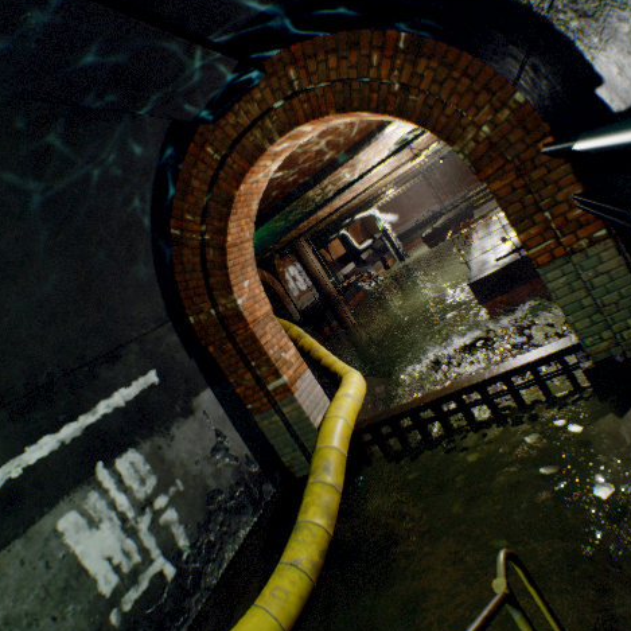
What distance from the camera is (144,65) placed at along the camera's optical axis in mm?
3069

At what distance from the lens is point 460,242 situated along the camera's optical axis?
35356 mm

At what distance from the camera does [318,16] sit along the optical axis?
347cm

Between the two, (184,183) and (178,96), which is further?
(184,183)

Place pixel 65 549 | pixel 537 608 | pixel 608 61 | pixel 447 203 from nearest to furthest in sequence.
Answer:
1. pixel 608 61
2. pixel 537 608
3. pixel 65 549
4. pixel 447 203

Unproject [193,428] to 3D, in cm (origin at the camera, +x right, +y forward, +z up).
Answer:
(-141, 498, -129)

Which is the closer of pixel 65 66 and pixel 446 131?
pixel 65 66

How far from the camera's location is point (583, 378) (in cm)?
486

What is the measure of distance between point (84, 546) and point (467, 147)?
4833 millimetres

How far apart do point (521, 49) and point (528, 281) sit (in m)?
9.85

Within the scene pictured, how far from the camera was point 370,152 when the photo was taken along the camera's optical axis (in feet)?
42.4

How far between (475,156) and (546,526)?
3.29 metres

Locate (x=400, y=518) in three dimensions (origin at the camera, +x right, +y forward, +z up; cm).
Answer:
(85, 439, -203)

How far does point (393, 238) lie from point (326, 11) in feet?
122

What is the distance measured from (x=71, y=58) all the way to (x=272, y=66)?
6.98ft

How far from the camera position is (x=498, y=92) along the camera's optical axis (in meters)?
3.65

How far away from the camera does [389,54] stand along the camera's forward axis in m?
3.84

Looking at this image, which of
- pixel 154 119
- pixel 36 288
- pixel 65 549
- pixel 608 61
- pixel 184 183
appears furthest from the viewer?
pixel 184 183

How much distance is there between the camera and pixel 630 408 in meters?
3.90

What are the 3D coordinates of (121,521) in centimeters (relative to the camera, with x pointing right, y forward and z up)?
(-174, 391, -184)

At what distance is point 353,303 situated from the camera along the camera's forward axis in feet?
100

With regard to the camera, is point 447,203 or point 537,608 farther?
point 447,203

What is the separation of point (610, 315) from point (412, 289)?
40.2 meters
